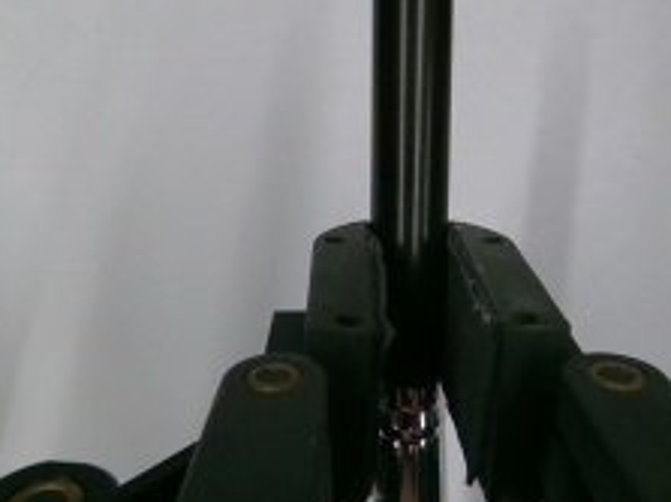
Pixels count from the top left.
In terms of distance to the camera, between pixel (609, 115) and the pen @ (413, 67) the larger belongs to pixel (609, 115).
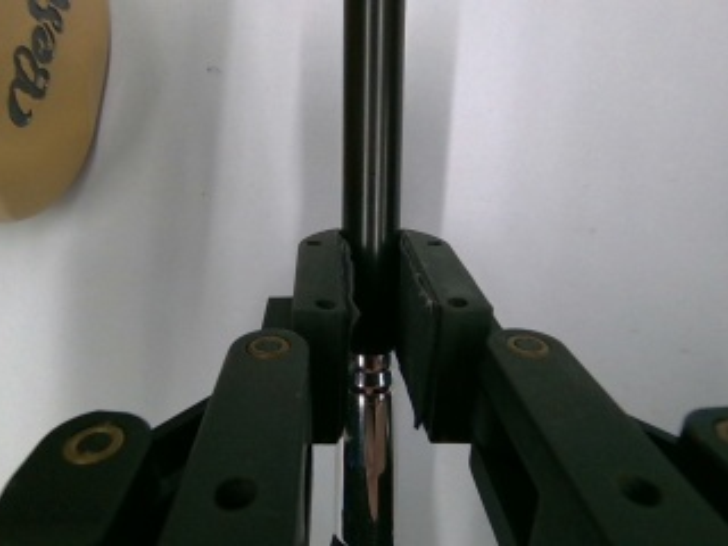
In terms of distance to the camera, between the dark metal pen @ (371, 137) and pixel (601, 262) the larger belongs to pixel (601, 262).
